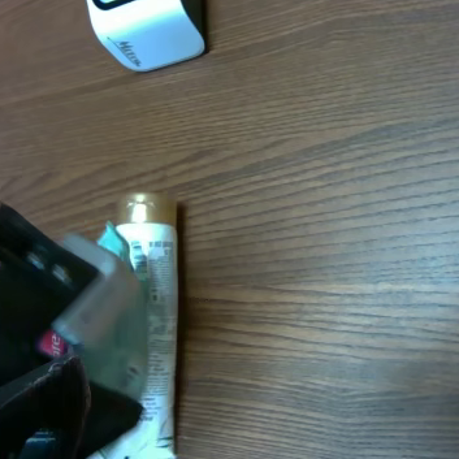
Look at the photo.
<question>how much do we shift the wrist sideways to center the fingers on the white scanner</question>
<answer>4.8 inches left</answer>
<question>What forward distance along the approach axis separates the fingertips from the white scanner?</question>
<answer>Roughly 12.6 inches</answer>
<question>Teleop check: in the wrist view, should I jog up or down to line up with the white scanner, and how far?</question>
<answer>3.1 inches up</answer>
